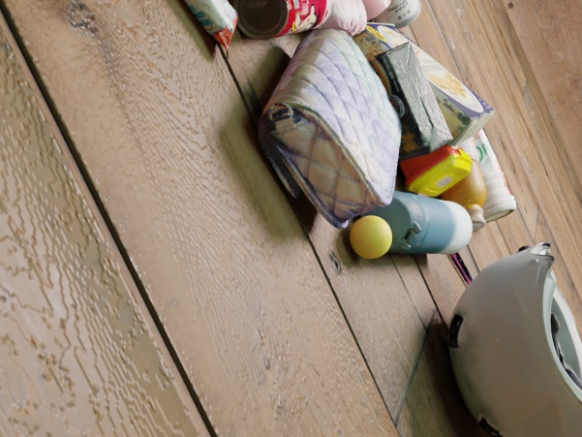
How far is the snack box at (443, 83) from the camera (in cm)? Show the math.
Opposite edges: (371, 23), (477, 133)
True size across the line of sight ≈ 18.7 cm
Apparent size = sqrt((477 - 371)^2 + (133 - 23)^2) = 153 px
Focal length ≈ 890 px
Distance from the camera = focal length * true size / apparent size = 890 * 18.7 / 153 = 108.8 cm
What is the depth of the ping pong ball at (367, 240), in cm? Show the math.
Opposite edges: (348, 237), (392, 237)
True size across the line of sight ≈ 4.2 cm
Apparent size = 392 - 348 = 44 px
Distance from the camera = focal length * true size / apparent size = 890 * 4.2 / 44 = 85.0 cm
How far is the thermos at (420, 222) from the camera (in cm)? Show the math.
Opposite edges: (367, 213), (468, 213)
True size across the line of sight ≈ 10.9 cm
Apparent size = 468 - 367 = 101 px
Distance from the camera = focal length * true size / apparent size = 890 * 10.9 / 101 = 96.0 cm
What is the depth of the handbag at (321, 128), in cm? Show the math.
Opposite edges: (331, 28), (332, 225)
True size across the line of sight ≈ 18.0 cm
Apparent size = sqrt((332 - 331)^2 + (225 - 28)^2) = 197 px
Distance from the camera = focal length * true size / apparent size = 890 * 18.0 / 197 = 81.3 cm
